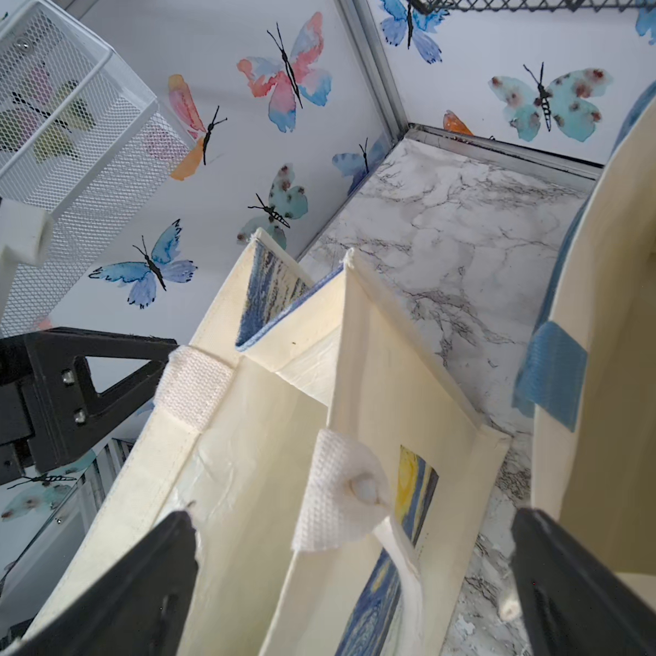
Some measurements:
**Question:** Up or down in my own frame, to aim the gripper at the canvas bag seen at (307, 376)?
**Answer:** Down.

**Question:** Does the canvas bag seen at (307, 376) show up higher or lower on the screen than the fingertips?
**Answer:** Higher.

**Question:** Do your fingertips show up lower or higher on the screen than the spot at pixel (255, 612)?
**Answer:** Higher.

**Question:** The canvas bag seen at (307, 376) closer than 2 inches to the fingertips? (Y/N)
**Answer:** N.

